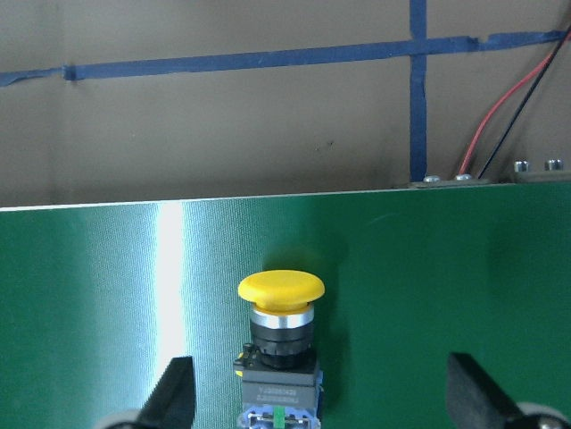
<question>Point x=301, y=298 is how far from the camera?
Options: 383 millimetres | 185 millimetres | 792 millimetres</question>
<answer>185 millimetres</answer>
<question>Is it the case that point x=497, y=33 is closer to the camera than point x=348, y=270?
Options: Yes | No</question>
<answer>No</answer>
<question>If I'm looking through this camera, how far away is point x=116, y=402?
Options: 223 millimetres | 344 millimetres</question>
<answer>223 millimetres</answer>
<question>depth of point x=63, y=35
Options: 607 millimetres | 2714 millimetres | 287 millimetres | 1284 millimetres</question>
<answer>287 millimetres</answer>
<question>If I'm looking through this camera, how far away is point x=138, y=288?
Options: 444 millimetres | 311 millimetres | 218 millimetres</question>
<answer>218 millimetres</answer>
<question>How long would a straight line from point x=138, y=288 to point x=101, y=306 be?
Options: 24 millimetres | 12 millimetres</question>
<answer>24 millimetres</answer>
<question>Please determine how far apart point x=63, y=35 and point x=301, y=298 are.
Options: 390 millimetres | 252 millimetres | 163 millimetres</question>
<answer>252 millimetres</answer>
